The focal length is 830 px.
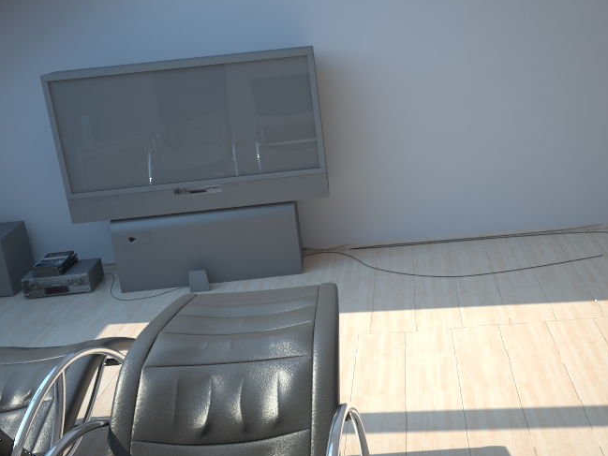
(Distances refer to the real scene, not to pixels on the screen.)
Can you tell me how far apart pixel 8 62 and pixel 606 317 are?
426 centimetres

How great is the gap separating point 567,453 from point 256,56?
319cm

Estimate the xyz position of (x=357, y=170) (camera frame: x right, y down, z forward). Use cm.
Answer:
(38, -40, 583)

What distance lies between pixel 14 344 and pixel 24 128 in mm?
1739

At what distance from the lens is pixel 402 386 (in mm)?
3799

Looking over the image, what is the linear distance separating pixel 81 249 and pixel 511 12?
136 inches

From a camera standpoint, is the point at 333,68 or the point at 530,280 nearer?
the point at 530,280

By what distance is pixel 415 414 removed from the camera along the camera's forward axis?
11.6 ft

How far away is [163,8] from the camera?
5.69 m

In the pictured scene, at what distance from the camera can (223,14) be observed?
5.65 metres

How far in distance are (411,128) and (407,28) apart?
662mm

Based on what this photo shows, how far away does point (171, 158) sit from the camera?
5461 millimetres

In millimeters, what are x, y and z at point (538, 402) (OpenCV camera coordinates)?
(1009, 751, 3485)

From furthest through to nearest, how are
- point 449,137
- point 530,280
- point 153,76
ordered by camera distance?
point 449,137
point 153,76
point 530,280

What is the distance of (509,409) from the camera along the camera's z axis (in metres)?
3.46

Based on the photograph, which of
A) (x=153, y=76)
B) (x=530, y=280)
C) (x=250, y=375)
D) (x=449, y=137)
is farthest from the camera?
(x=449, y=137)

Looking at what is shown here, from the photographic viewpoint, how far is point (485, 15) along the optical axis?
17.9 ft

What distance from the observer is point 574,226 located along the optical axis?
5.77 m

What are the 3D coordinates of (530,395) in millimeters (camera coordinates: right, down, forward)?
(994, 736, 3551)

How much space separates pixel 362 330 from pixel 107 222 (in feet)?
8.07

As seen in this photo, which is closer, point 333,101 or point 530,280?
point 530,280

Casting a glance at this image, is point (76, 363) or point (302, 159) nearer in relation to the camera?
point (76, 363)

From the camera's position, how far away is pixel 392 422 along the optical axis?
3.48 metres
